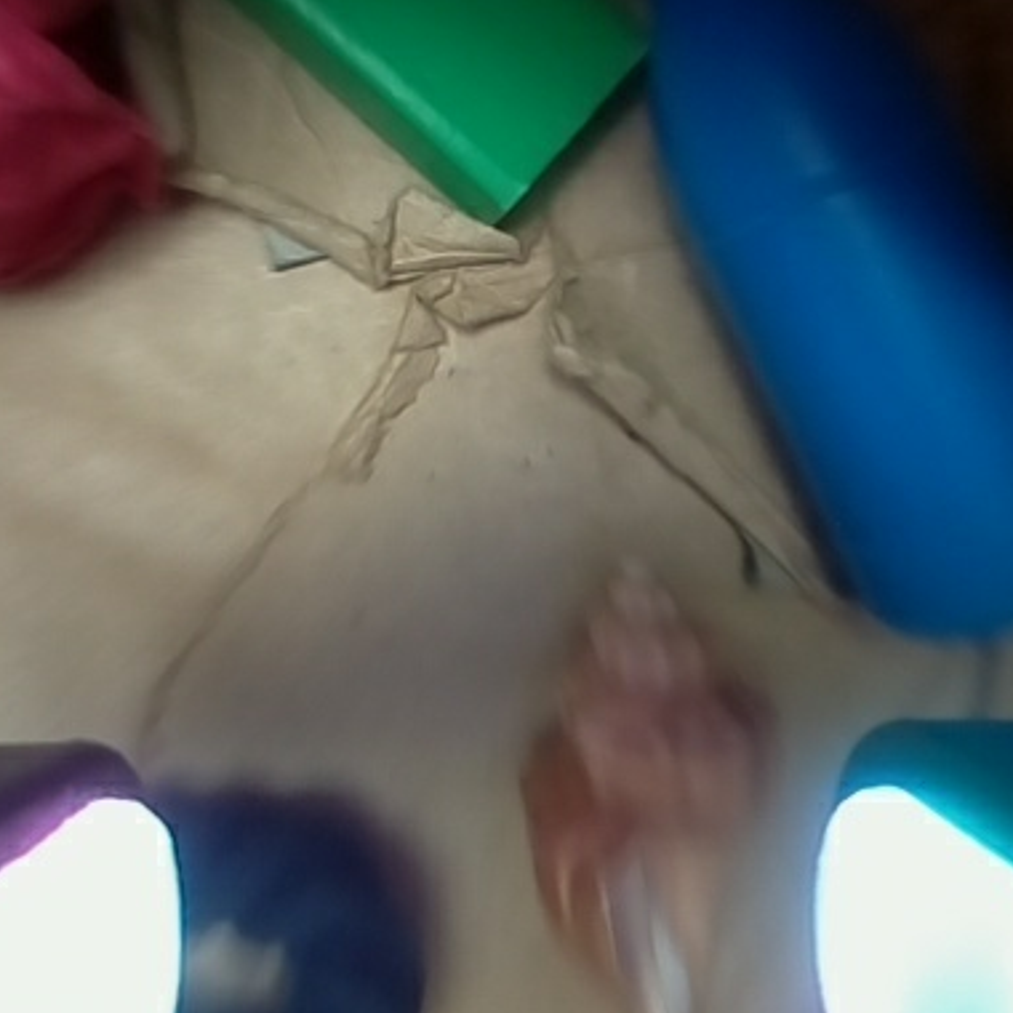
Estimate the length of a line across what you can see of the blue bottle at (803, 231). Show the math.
Actual size ≈ 3.3 cm
Edge pixels: (707, 275), (965, 159)
Size in pixels = √((965 - 707)² + (275 - 159)²) = 283 px
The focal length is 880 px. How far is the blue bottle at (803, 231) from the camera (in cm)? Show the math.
Distance = focal length · actual size / size in pixels = 880 · 3.3 / 283 = 10.3 cm
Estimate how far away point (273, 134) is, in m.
0.115
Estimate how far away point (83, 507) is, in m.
0.121
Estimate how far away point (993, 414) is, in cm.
10.1
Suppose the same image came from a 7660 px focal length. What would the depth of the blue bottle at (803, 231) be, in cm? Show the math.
Distance = focal length · actual size / size in pixels = 7660 · 3.3 / 283 = 89.3 cm
